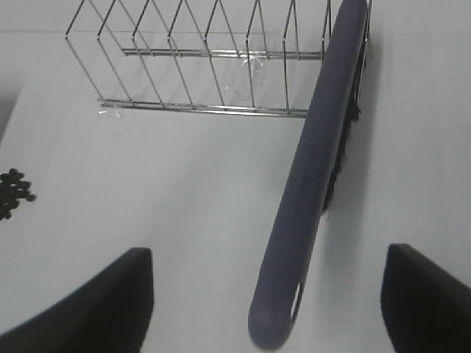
How far apart are the fingertips and the brush handle at (289, 248)? Give it in inches. No need to be exact.
My estimate: 6 inches.
